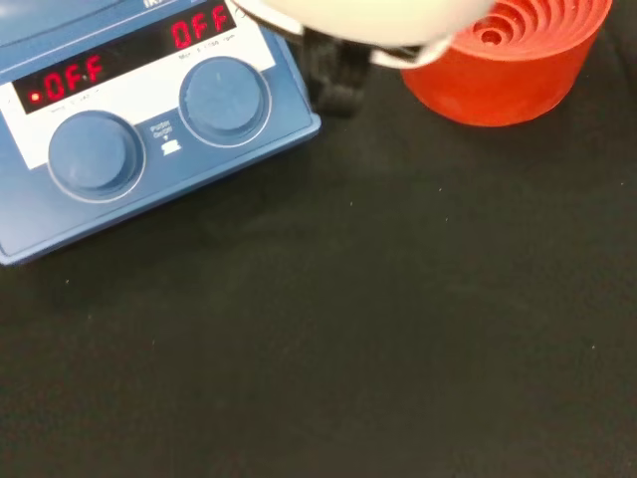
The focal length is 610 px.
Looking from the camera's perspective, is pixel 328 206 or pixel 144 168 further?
pixel 328 206

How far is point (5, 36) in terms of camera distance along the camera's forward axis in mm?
278

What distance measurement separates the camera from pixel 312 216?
30.2 centimetres

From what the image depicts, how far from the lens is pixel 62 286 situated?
29.4cm

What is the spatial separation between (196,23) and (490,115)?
14.9 cm

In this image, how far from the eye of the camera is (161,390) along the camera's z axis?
0.276m

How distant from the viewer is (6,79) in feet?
0.904

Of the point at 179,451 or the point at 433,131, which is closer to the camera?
the point at 179,451

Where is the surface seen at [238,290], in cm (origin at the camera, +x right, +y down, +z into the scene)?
(-4.0, 2.4, 29.0)

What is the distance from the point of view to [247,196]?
306mm

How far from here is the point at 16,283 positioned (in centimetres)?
29.5

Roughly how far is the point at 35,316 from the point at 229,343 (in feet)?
0.306

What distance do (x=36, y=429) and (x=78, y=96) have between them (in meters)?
0.151

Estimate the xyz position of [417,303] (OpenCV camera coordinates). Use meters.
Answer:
(0.045, 0.030, 0.285)

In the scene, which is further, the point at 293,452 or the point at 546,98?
the point at 546,98

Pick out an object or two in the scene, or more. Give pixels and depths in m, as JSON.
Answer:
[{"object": "stand", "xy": [502, 55], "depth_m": 0.268}]

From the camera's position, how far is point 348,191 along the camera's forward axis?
305 millimetres

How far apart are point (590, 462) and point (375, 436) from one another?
0.091 metres
